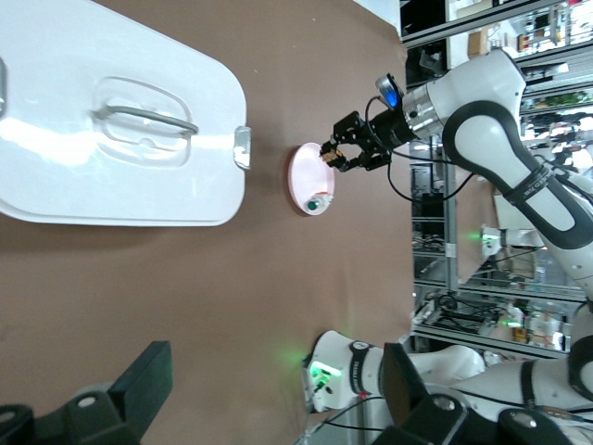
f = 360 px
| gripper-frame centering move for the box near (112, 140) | 0.197 meters left / 0.137 meters up. |
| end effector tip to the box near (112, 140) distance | 0.343 meters. |
